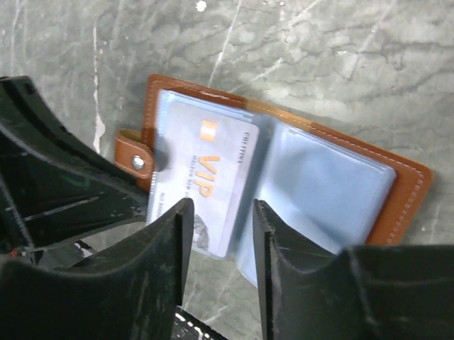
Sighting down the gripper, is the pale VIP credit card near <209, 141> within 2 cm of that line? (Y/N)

Y.

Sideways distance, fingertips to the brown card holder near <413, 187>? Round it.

8 cm to the right to line up with the brown card holder near <413, 187>.

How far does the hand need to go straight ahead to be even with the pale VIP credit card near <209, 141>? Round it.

4 cm more.

